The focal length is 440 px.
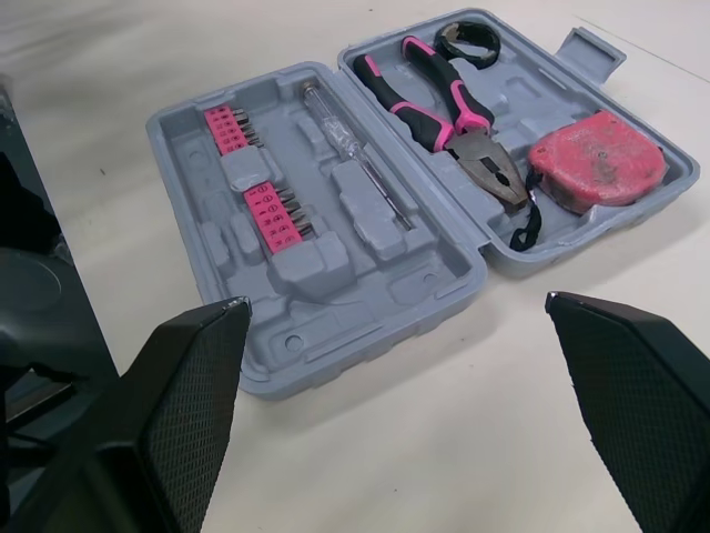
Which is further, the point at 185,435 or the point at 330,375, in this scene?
the point at 330,375

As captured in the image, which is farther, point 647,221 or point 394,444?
point 647,221

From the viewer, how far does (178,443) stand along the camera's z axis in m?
0.064

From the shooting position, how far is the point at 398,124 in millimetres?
256

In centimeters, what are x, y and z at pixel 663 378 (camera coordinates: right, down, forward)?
(4.5, 1.6, 6.5)

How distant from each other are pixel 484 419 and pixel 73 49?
424 mm

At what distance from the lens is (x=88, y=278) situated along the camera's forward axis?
22.9cm

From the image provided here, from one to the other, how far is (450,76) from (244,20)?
0.211 meters

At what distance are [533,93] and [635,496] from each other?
0.257 m

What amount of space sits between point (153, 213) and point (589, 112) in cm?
26.3

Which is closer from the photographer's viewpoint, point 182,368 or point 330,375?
point 182,368

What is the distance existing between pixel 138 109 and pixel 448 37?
22.7 cm

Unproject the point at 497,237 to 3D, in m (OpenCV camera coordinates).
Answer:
(0.064, -0.015, 0.206)

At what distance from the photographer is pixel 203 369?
2.90 inches

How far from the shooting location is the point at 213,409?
0.255ft

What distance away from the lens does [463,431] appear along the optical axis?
0.574 feet

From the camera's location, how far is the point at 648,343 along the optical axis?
0.226ft

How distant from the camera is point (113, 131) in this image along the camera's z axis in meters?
0.296

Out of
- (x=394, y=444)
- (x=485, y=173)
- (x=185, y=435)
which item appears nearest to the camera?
(x=185, y=435)

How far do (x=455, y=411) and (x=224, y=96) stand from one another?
23.1cm

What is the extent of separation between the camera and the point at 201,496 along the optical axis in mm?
71

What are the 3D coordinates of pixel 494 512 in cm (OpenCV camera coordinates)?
(4.9, 9.0, 16.1)

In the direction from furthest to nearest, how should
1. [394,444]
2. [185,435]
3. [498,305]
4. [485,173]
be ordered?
[485,173], [498,305], [394,444], [185,435]
